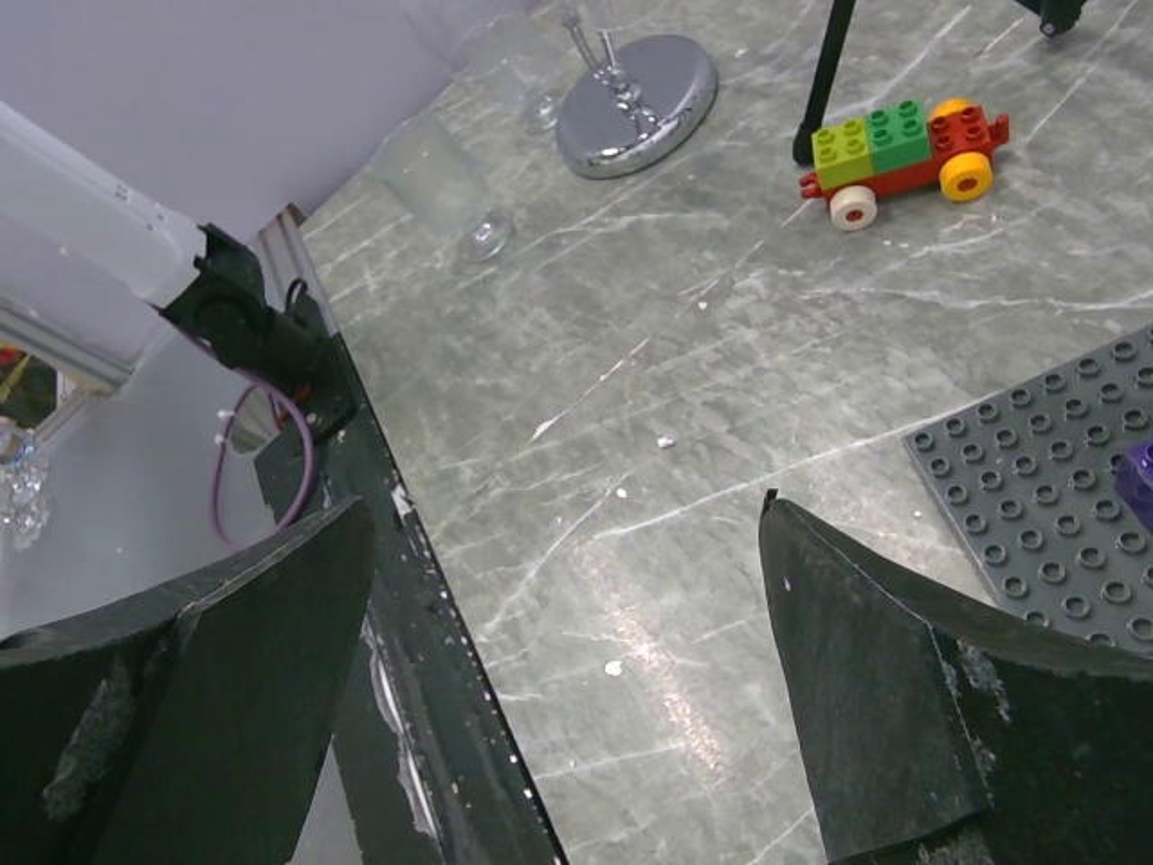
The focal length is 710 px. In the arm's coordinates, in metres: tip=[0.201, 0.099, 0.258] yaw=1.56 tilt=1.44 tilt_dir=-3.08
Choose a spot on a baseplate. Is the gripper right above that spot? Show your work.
Baseplate: pixel (1018, 469)
Going straight down, the gripper lands at: (821, 709)
Offset right in the image ≈ 0.110 m
Offset up in the image ≈ 0.093 m
Image right, in the arm's axes = (cos(yaw), sin(yaw)) = (cos(1.56), sin(1.56)) = (0.011, 1.000)
Image up, in the arm's axes = (-sin(yaw), cos(yaw)) = (-1.000, 0.011)
Move = offset right × image right + offset up × image up = 0.110 × (0.011, 1.000) + 0.093 × (-1.000, 0.011) = (-0.092, 0.111) m
Goal = tip + move = (0.201, 0.099) + (-0.092, 0.111) = (0.109, 0.210) m
Length of the move = √((-0.092)² + 0.111²) = 0.144 m
Lined up (within 0.02 m)? 0.144 ≥ 0.02, so no
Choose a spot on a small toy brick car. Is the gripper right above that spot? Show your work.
Small toy brick car: pixel (890, 152)
Going straight down, the gripper lands at: (821, 709)
Offset right in the image ≈ 0.098 m
Offset up in the image ≈ 0.294 m
Image right, in the arm's axes = (cos(yaw), sin(yaw)) = (cos(1.56), sin(1.56)) = (0.011, 1.000)
Image up, in the arm's axes = (-sin(yaw), cos(yaw)) = (-1.000, 0.011)
Move = offset right × image right + offset up × image up = 0.098 × (0.011, 1.000) + 0.294 × (-1.000, 0.011) = (-0.293, 0.101) m
Goal = tip + move = (0.201, 0.099) + (-0.293, 0.101) = (-0.092, 0.200) m
Length of the move = √((-0.293)² + 0.101²) = 0.310 m
Lined up (within 0.02 m)? 0.310 ≥ 0.02, so no
